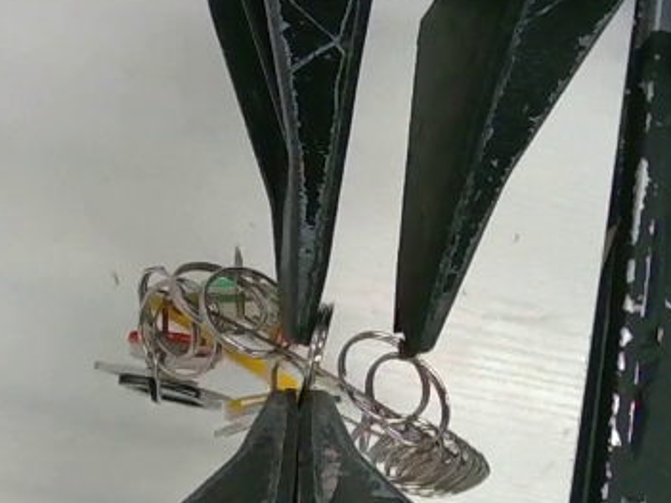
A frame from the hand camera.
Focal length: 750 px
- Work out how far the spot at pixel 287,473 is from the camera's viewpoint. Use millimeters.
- about 98 millimeters
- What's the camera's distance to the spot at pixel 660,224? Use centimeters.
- about 38.1 centimeters
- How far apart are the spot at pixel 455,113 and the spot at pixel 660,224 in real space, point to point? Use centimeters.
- about 29.2 centimeters
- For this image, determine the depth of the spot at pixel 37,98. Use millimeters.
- about 369 millimeters
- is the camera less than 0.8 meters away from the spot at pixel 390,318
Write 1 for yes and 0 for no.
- 1
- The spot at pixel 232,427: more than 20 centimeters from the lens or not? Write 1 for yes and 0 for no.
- 1
